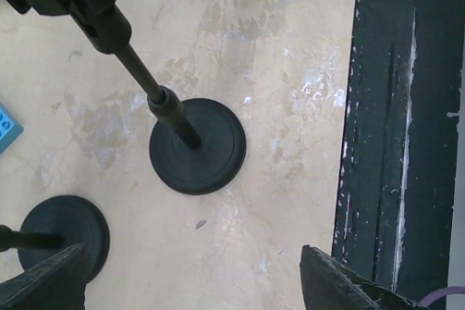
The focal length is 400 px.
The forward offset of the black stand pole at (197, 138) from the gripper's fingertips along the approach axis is 241 mm.
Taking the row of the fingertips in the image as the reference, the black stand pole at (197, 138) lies above it.
